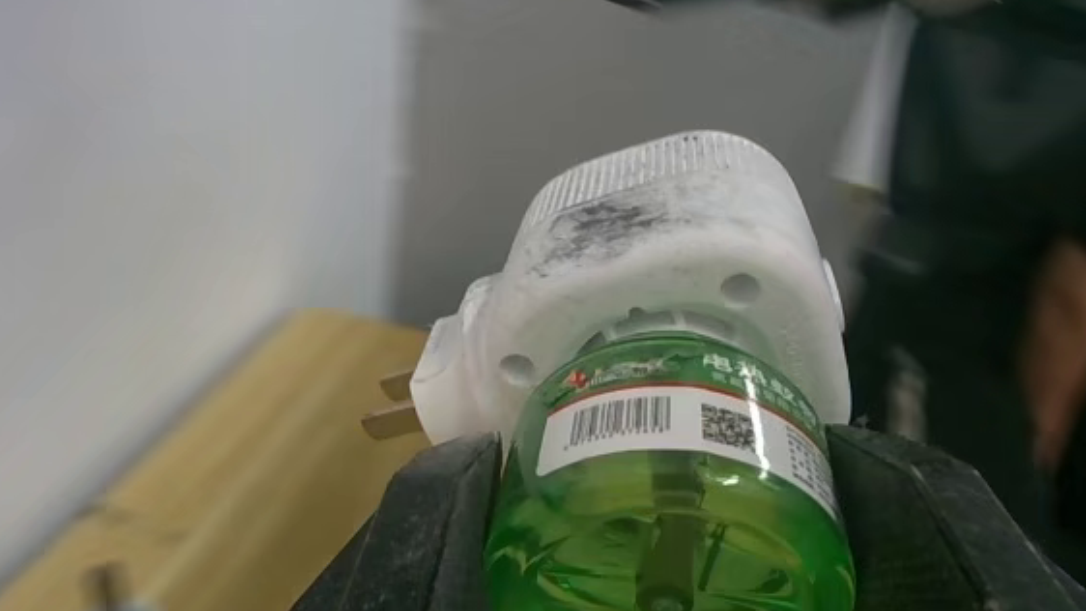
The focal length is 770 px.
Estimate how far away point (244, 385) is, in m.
0.447
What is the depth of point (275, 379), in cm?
47.6
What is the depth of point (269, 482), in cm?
41.7
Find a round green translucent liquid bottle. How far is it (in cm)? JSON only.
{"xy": [667, 555], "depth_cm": 8.3}
